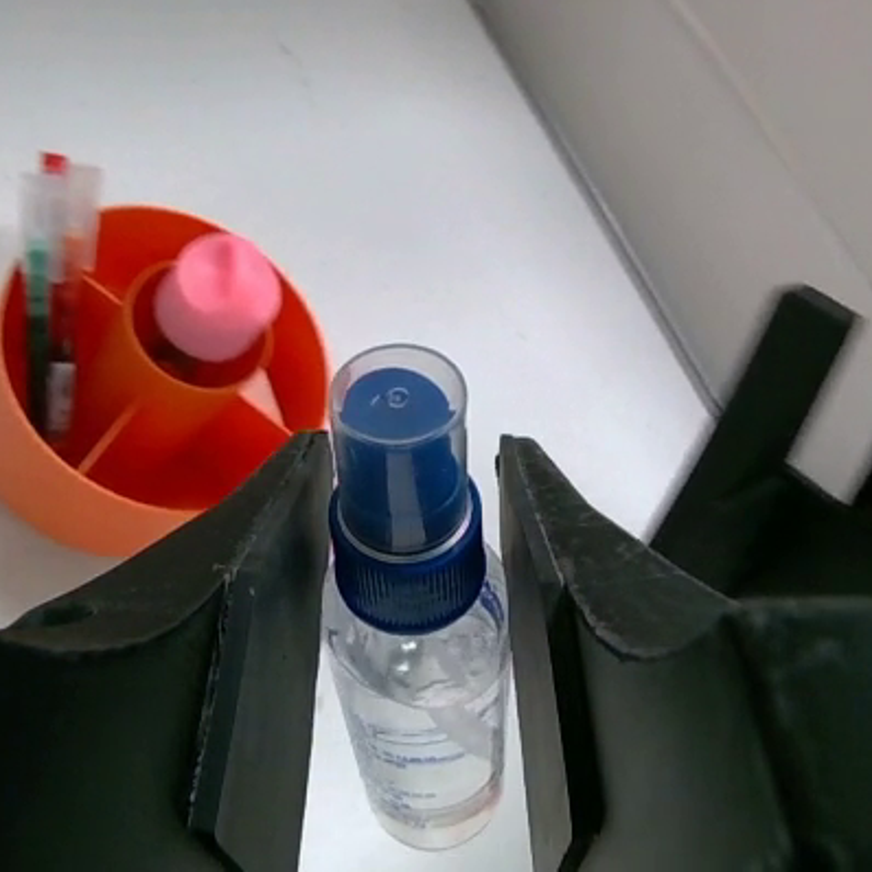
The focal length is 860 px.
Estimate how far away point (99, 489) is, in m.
0.321
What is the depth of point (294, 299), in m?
0.420
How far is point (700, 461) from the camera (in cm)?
22.4
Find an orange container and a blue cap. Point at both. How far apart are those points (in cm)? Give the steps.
Orange container: pixel (163, 445), depth ≈ 37.5 cm
Blue cap: pixel (406, 509), depth ≈ 10.8 cm
Gap across the image ≈ 12.3 cm
Depth gap = 37.5 − 10.8 = 26.7 cm
Straight-line distance = √(gap across the image² + depth gap²) = √(12.3² + 26.7²) = 29.4 cm
